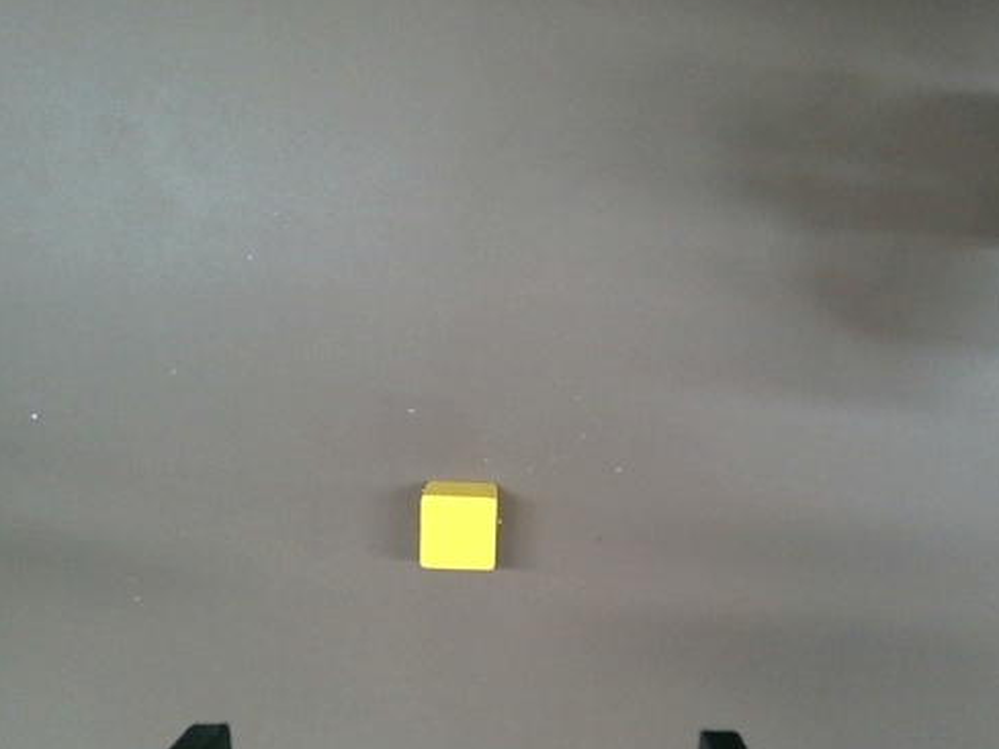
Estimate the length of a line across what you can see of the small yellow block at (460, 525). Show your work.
Real span ≈ 4.9 cm
Edges: (420, 524), (496, 527)
Span in the image = sqrt((496 - 420)^2 + (527 - 524)^2) = 76 px
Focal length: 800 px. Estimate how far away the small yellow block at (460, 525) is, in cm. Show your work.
Depth = focal length * real span / span in the image = 800 * 4.9 / 76 = 51.6 cm
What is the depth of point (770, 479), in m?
0.565
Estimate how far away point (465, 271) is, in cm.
53.9
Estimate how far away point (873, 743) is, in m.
0.602
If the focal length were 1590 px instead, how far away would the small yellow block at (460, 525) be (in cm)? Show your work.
Depth = focal length * real span / span in the image = 1590 * 4.9 / 76 = 102.5 cm
